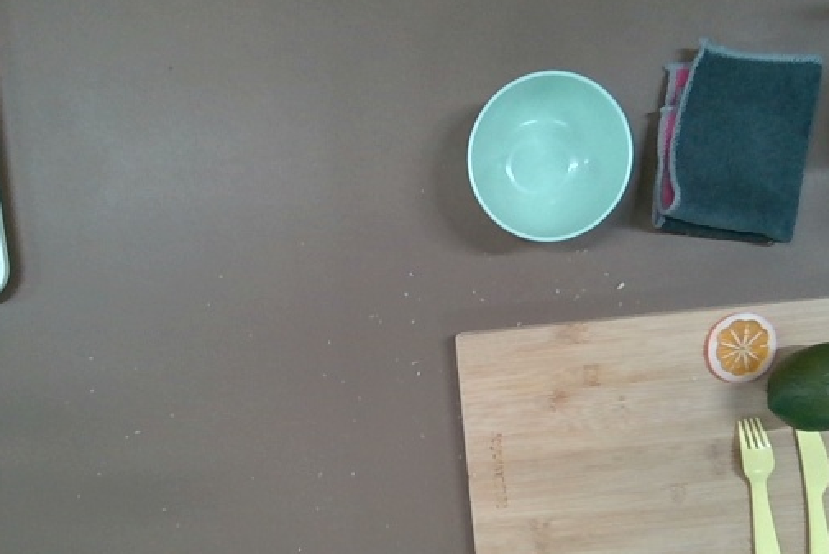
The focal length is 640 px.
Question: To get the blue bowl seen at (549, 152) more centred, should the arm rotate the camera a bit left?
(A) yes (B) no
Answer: (B)

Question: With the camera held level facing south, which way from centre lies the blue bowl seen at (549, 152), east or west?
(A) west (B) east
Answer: (A)

